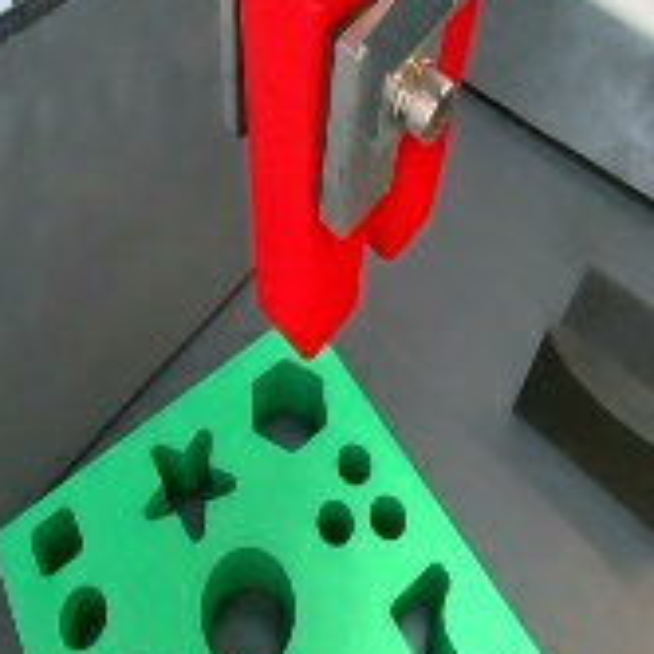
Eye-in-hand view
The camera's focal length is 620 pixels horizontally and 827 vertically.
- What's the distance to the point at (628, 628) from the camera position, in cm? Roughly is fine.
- Roughly 41 cm from the viewpoint.
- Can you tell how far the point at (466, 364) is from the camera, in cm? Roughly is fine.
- Roughly 49 cm from the viewpoint.
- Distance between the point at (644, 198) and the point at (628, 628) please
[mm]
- About 302 mm apart.
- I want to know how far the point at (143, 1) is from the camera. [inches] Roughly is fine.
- Its depth is about 18 in.
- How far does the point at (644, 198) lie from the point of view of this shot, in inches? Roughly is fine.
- That's 23 in.
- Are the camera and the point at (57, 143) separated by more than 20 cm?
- yes
